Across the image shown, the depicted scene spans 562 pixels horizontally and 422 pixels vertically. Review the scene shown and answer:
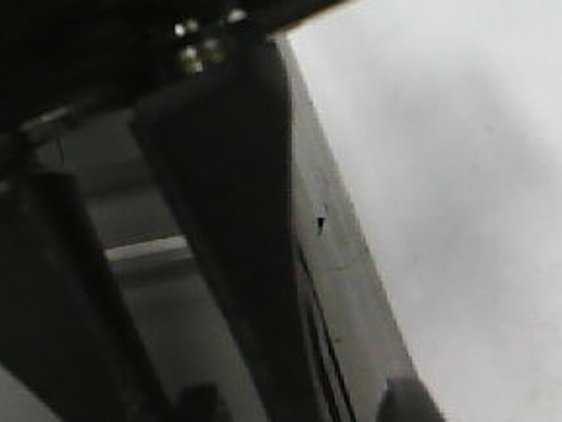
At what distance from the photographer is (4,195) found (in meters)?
0.121

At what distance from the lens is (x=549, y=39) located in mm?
246

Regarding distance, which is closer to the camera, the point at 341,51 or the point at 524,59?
the point at 524,59

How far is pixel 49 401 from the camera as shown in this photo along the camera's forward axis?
0.129 m

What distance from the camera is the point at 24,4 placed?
11.1 centimetres

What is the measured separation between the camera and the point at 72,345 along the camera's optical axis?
12.7 cm

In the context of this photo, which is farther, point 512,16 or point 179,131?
point 512,16

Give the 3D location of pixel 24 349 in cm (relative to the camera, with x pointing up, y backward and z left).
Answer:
(-1.8, -12.6, 3.4)

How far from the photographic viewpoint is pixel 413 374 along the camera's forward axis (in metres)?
0.249

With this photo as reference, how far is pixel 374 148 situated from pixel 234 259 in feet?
0.524

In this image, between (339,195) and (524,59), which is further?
(339,195)

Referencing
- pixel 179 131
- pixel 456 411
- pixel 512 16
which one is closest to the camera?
pixel 179 131

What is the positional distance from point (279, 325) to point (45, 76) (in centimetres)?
4.7

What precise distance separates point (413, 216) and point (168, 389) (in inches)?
3.21

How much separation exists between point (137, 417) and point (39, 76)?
0.048 metres

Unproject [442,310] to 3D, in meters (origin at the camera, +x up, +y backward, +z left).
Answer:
(-0.026, -0.248, -0.042)

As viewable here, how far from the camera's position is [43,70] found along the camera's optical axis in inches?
5.16

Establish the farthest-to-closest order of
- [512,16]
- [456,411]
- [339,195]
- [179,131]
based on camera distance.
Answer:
[339,195], [512,16], [456,411], [179,131]

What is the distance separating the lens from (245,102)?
12.7 cm

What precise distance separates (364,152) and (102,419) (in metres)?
0.170

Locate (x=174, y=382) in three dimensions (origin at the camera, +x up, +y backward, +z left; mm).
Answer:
(-43, -241, 27)

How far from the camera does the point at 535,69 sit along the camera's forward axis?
247 millimetres
